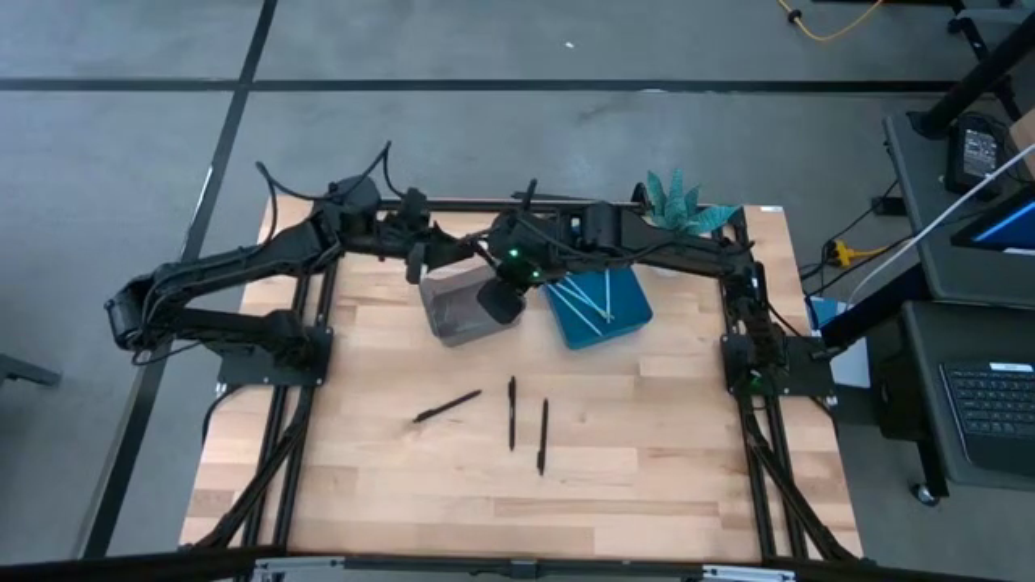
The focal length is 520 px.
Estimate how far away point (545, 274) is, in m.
0.704
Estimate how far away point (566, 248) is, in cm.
63.0
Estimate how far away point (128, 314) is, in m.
0.683
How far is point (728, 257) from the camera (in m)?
0.652
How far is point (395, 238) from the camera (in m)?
0.785
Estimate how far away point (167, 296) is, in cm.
66.9
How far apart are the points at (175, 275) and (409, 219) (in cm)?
31.8
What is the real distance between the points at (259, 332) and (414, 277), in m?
0.321
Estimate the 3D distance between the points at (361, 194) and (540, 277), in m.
0.275
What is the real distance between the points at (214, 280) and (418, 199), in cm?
29.8
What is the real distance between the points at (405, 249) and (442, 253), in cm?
5.7
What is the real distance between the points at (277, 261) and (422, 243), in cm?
20.7
